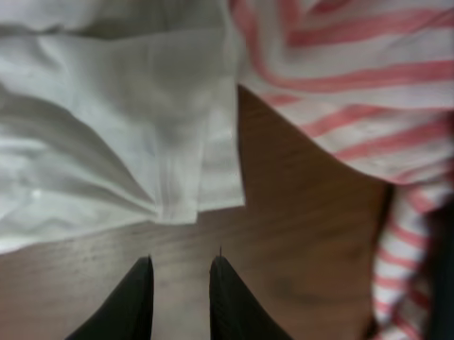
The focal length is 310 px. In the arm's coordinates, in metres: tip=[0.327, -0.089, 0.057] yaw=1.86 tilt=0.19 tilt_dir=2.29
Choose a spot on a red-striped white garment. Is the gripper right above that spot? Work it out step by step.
Red-striped white garment: at (352, 66)
Where the gripper would land: (159, 190)
Offset right in the image: about 0.069 m
Offset up in the image: about 0.062 m
Image right, in the arm's axes = (cos(yaw), sin(yaw)) = (cos(1.86), sin(1.86)) = (-0.285, 0.958)
Image up, in the arm's axes = (-sin(yaw), cos(yaw)) = (-0.958, -0.285)
Move = offset right * image right + offset up * image up = 0.069 * (-0.285, 0.958) + 0.062 * (-0.958, -0.285) = (-0.079, 0.048) m
New position = tip + move = (0.327, -0.089) + (-0.079, 0.048) = (0.248, -0.041) m
Distance to move = sqrt((-0.079)^2 + 0.048^2) = 0.092 m
Lined up (within 0.02 m)? 0.092 >= 0.02, so no
